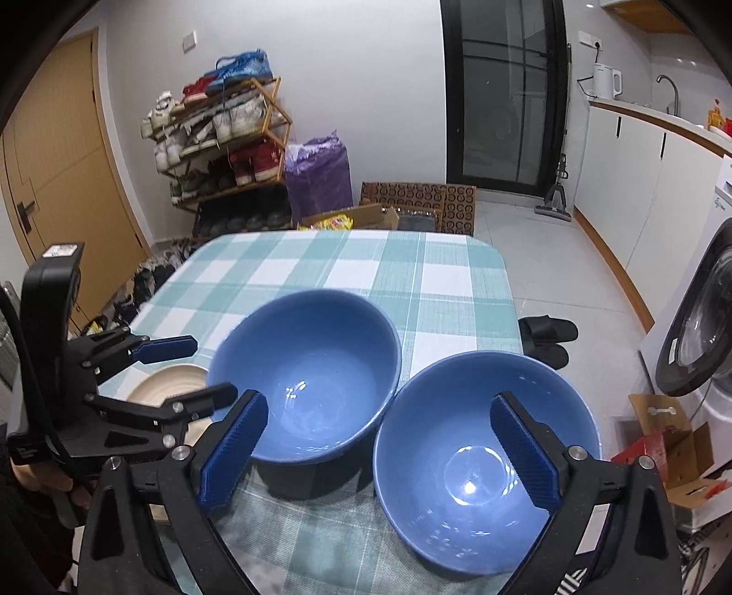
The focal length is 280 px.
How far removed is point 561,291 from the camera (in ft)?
3.34

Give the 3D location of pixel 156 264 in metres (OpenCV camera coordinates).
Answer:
(-1.458, -0.344, 1.389)

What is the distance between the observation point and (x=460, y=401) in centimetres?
22.7

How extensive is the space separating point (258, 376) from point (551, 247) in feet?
4.94

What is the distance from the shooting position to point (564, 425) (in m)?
0.18

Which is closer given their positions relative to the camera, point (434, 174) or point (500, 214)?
point (434, 174)

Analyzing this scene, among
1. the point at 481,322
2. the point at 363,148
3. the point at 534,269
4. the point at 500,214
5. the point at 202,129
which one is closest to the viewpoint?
the point at 481,322

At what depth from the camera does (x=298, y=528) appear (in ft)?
0.63

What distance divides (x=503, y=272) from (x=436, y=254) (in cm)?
11.9

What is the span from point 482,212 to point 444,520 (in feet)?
5.57

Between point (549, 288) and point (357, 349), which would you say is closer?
point (357, 349)

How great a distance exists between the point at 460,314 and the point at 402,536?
0.29 meters

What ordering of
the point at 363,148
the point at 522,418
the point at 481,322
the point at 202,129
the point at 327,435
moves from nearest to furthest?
the point at 522,418 < the point at 327,435 < the point at 481,322 < the point at 202,129 < the point at 363,148

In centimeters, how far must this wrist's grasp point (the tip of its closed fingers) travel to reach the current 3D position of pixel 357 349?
14.4

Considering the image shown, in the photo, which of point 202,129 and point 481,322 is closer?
point 481,322

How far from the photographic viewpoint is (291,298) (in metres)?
0.27

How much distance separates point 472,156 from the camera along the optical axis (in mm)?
1510

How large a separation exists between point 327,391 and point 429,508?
0.500ft

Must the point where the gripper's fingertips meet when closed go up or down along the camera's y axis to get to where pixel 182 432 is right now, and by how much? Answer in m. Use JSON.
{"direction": "down", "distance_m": 0.026}

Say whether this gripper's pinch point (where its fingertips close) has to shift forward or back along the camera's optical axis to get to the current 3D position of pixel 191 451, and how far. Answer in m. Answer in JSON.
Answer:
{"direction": "back", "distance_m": 0.063}

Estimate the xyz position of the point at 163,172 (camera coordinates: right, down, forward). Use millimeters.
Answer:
(-1041, -695, 918)

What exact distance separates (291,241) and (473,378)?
46.2 cm

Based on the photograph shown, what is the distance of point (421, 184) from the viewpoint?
1.07 m

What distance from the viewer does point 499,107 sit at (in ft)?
4.02

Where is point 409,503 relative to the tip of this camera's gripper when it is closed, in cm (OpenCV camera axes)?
(2.0, 9.7, 3.8)

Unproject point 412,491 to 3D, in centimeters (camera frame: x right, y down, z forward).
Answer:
(2.5, 13.3, 18.3)

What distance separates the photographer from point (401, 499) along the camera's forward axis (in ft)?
0.53
